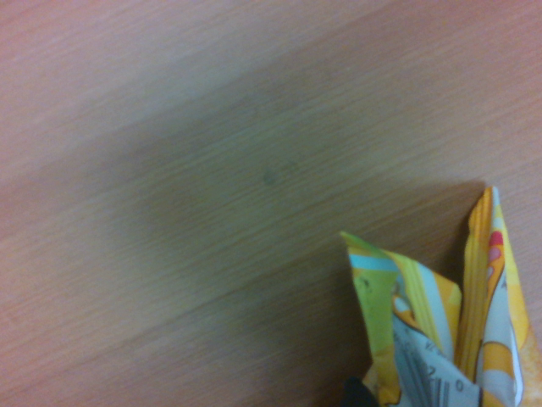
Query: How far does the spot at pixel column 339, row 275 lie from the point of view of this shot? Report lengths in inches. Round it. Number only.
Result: 5
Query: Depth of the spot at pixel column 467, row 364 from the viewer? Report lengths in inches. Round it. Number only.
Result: 5
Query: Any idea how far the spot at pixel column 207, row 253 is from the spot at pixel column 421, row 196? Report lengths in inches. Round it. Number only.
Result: 2
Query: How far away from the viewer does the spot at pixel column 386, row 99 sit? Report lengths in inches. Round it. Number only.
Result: 5
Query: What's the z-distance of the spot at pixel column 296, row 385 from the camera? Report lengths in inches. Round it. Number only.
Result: 6
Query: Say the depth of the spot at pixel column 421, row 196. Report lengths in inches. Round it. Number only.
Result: 5
